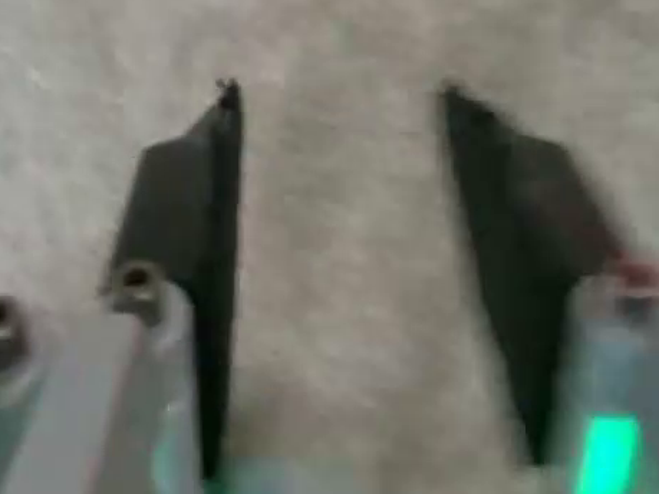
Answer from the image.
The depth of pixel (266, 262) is 18.5 centimeters.
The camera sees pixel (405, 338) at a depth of 18.6 centimeters.
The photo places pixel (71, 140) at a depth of 18.3 centimeters.
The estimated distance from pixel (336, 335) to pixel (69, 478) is 12.8 centimeters.
